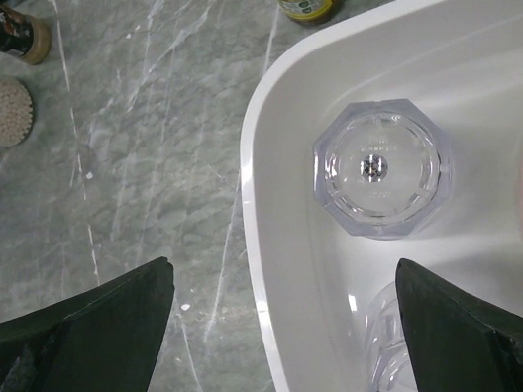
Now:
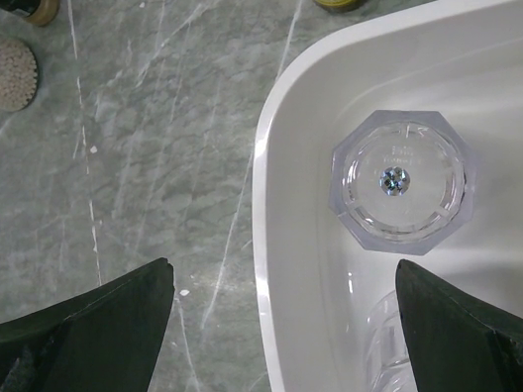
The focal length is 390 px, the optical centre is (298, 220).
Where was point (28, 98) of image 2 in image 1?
[24, 132]
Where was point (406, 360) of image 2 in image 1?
[403, 345]
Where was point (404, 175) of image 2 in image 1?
[382, 162]
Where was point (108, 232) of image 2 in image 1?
[107, 254]
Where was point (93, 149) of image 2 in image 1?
[89, 175]
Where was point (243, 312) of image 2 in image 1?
[244, 320]
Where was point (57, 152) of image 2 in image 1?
[55, 182]
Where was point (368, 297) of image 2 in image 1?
[365, 293]
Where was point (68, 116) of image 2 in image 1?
[64, 146]
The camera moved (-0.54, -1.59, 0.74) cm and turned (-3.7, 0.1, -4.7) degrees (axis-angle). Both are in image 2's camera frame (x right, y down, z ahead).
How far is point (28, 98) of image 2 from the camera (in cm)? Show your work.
Match in image 1: (24, 132)
Lens distortion: small
With the camera's turn undone = (24, 132) rotated by (3.7, -0.1, 4.7) degrees = (27, 82)
Shift in y = 82 - 98 = -16 px
Pixels from centre = 82 - 220 = -138 px
Depth = (focal length * move down - pixels from centre * move ahead) / shift = (390 * (-1.59) - (-138) * 0.74) / (-16) = (-620.1 - (-102.12)) / (-16) = -517.98 / (-16) = 32.4 cm
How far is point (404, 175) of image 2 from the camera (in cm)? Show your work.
Match in image 1: (382, 162)
Lens distortion: small
With the camera's turn undone = (382, 162) rotated by (3.7, -0.1, 4.7) degrees = (388, 143)
Shift in y = 143 - 175 = -32 px
Pixels from centre = 143 - 220 = -77 px
Depth = (focal length * move down - pixels from centre * move ahead) / shift = (390 * (-1.59) - (-77) * 0.74) / (-32) = (-620.1 - (-56.98)) / (-32) = -563.12 / (-32) = 17.6 cm
